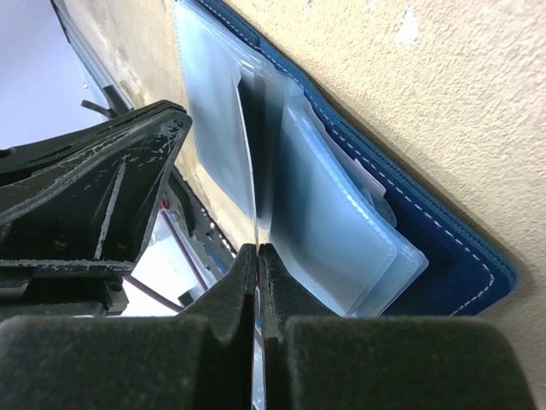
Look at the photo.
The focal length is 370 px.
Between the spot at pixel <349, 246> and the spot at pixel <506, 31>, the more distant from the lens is the spot at pixel <349, 246>.
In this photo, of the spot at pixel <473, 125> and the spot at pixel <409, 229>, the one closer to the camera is the spot at pixel <473, 125>.
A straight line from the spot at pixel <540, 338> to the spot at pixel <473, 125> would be fifty-three millimetres long.
